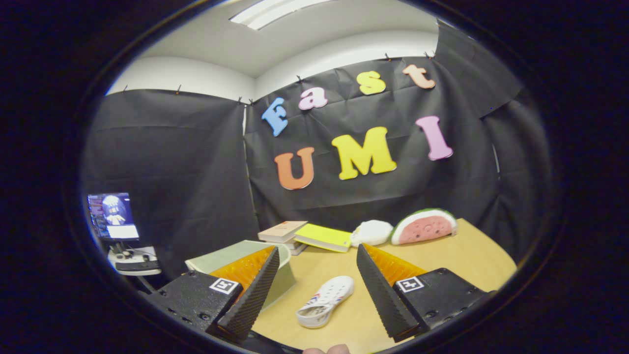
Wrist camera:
Q: What's the z-distance of point x=232, y=166 from the camera?
A: 2207 millimeters
B: 329 millimeters
C: 1170 millimeters
D: 620 millimeters
A: C
Q: What's the straight distance from point x=280, y=226 over to point x=240, y=88?
A: 1901 millimeters
B: 888 millimeters
C: 2782 millimeters
D: 1299 millimeters
A: A
Q: Could you work out the distance between point x=288, y=143 and point x=406, y=135?
A: 1661 millimeters
B: 841 millimeters
C: 426 millimeters
D: 216 millimeters
A: B
